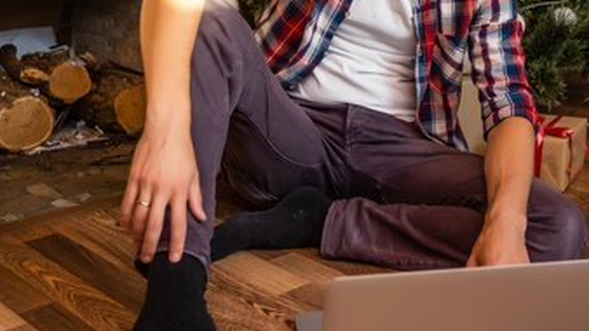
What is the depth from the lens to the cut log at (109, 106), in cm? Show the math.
Opposite edges: (108, 65), (108, 133)
Physical span across the line of sight ~ 19.2 cm
Span in pixels = 133 - 65 = 68 px
Focal length ~ 840 px
Depth = focal length * physical span / span in pixels = 840 * 19.2 / 68 = 237.2 cm
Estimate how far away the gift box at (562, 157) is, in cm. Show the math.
Opposite edges: (565, 115), (560, 190)
Physical span across the line of sight ~ 16.5 cm
Span in pixels = sqrt((565 - 560)**2 + (190 - 115)**2) = 75 px
Depth = focal length * physical span / span in pixels = 840 * 16.5 / 75 = 184.8 cm
